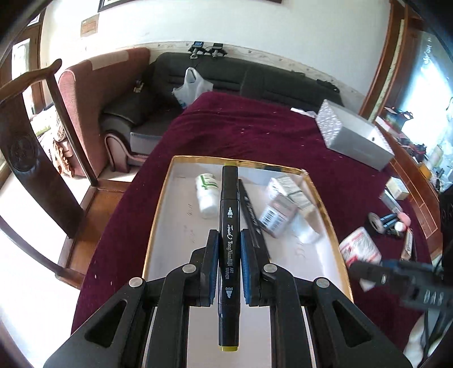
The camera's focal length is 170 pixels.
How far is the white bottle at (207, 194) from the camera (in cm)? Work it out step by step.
Physical size ≈ 6.2 cm
Edge pixels: (206, 173), (210, 217)
Apparent size = sqrt((210 - 206)^2 + (217 - 173)^2) = 44 px
Depth = focal length * physical size / apparent size = 170 * 6.2 / 44 = 24.0 cm
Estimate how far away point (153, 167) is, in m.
0.273
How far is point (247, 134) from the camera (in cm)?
41.3
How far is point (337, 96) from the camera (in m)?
1.217
